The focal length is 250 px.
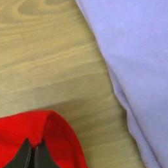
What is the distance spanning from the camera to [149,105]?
167 millimetres

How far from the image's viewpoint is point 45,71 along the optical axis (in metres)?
0.202

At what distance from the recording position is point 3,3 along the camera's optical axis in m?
0.209

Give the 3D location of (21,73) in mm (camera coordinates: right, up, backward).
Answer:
(-51, 8, -203)

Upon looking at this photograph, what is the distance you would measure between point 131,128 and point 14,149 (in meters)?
0.089

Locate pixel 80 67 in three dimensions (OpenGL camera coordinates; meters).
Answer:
(-0.003, 0.012, -0.200)

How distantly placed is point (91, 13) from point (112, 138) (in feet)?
0.300

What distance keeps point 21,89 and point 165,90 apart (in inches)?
4.20

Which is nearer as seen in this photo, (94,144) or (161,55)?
(161,55)

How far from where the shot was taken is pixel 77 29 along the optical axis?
0.664ft

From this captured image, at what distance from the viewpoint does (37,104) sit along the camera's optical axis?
0.200m

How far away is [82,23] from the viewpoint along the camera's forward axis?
0.202 meters

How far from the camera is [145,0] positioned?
0.575 feet

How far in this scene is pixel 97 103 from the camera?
0.196 metres

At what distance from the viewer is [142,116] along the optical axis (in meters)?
0.166

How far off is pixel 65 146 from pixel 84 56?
0.231 ft

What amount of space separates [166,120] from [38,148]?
0.085 metres

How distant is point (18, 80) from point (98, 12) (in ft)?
0.264

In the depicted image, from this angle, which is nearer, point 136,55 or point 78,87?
point 136,55

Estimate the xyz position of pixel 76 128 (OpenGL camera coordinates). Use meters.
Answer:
(-0.006, -0.035, -0.196)

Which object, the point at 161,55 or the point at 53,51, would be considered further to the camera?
the point at 53,51
